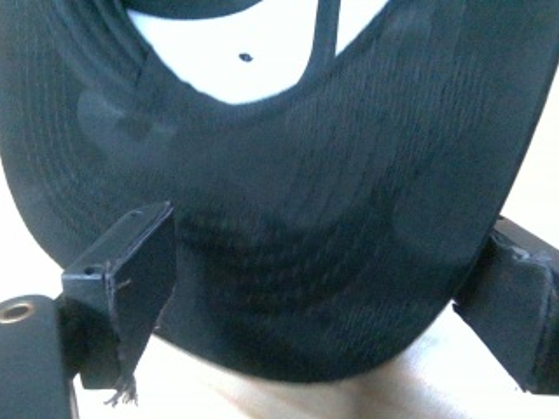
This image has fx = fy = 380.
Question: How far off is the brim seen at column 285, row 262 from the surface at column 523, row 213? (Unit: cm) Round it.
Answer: ~11 cm

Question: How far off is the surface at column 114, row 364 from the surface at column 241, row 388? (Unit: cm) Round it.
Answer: ~8 cm

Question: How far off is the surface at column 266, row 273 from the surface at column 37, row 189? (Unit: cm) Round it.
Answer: ~11 cm

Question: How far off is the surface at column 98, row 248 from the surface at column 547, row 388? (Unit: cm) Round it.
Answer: ~9 cm

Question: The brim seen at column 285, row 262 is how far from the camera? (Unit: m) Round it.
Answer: ~0.10 m

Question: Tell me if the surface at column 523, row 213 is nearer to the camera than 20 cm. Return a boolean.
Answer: true

